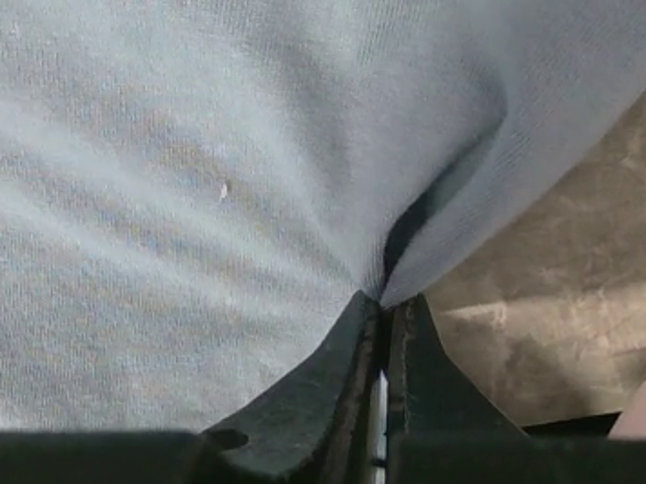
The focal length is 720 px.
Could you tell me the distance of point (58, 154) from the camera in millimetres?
139

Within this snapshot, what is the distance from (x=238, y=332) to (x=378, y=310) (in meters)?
0.044

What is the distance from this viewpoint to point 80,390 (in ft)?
0.603

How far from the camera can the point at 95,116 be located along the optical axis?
131 millimetres

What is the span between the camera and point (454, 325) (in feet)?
0.507

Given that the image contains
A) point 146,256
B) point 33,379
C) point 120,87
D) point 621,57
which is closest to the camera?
point 621,57

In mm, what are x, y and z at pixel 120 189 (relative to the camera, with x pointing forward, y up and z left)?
(141, 10, 38)

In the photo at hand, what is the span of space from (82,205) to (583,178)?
9.6 cm

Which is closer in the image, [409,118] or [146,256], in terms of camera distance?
[409,118]

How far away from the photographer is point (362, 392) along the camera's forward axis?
0.094 metres

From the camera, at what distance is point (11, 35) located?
0.124 m

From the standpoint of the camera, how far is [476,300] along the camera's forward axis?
14.8 cm

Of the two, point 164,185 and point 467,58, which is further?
point 164,185

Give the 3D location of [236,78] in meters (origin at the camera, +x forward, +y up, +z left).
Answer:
(0.122, 0.027, 0.014)

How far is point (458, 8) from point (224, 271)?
0.073m

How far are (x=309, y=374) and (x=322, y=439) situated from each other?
2.3 centimetres

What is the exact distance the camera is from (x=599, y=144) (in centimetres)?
11.9

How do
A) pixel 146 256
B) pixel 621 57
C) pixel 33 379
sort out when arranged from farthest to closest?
pixel 33 379
pixel 146 256
pixel 621 57

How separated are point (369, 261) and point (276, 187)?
2.3cm

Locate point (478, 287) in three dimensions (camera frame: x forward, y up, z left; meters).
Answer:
(0.146, -0.009, -0.032)

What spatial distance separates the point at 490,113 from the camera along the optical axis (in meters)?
0.116

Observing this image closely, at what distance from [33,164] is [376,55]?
7.0cm
